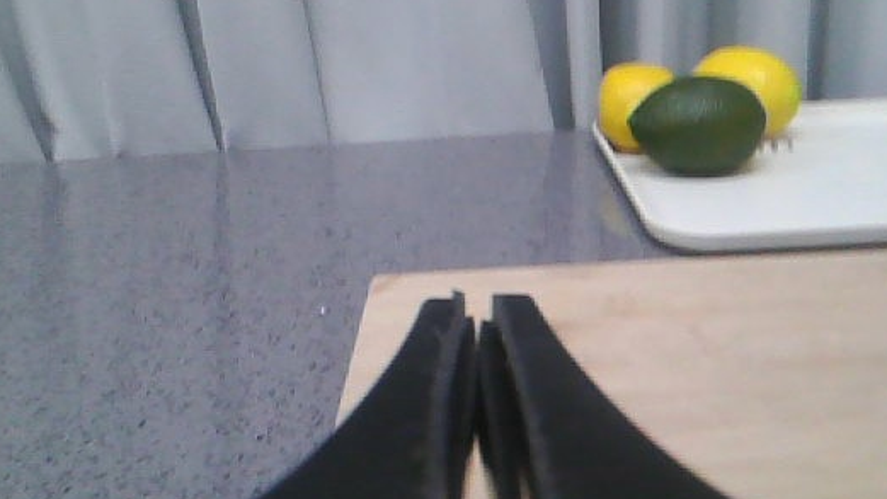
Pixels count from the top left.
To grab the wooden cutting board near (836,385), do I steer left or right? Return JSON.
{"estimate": "right"}
